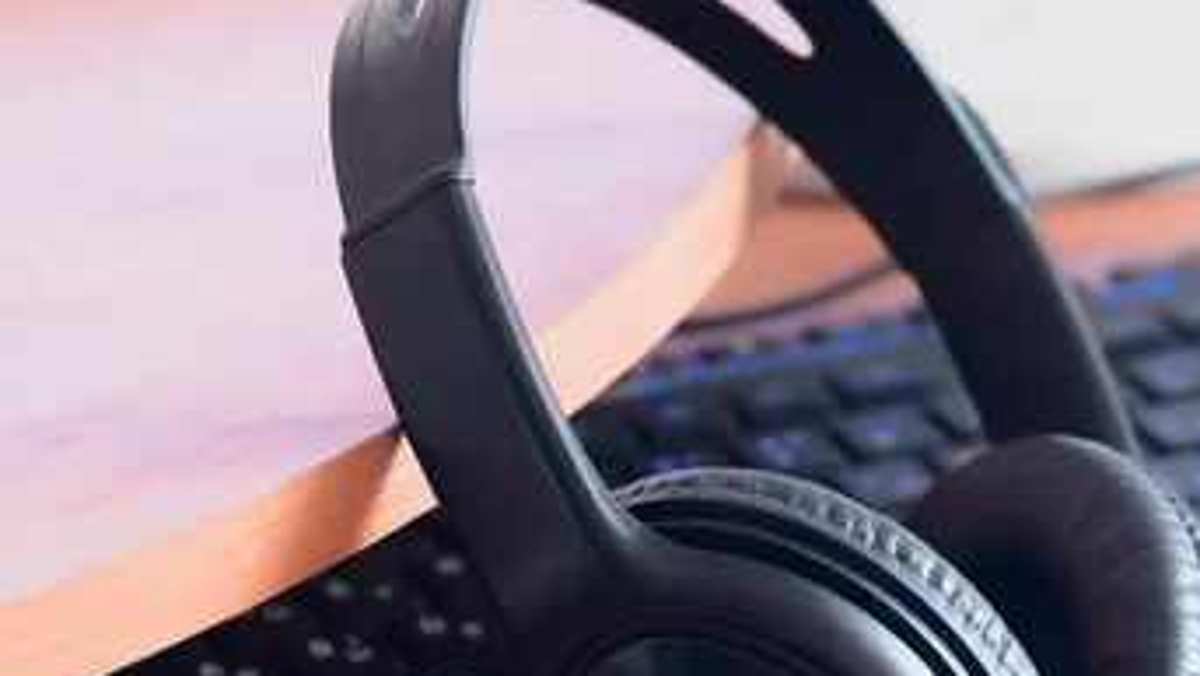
Prompt: Give me the depth of the headphone headband at (806, 96). I need it in millimeters.
Response: 859

Prompt: Tell me which of the black cable at (1065, 197) and the black headphones at (774, 604) is more distant from the lens.
Response: black cable

